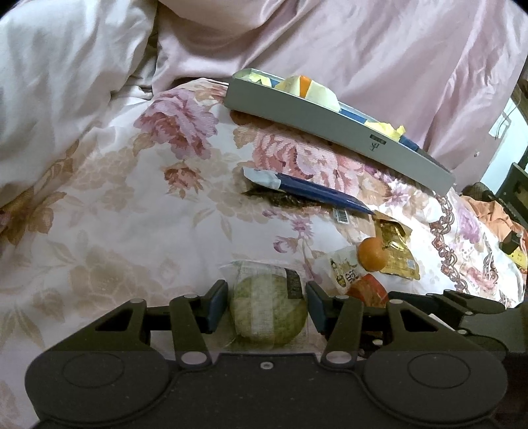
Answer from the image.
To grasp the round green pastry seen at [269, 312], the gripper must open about 4.2 centimetres.
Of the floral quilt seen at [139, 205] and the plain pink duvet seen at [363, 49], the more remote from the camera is the plain pink duvet.
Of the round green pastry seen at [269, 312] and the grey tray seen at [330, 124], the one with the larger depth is the grey tray.
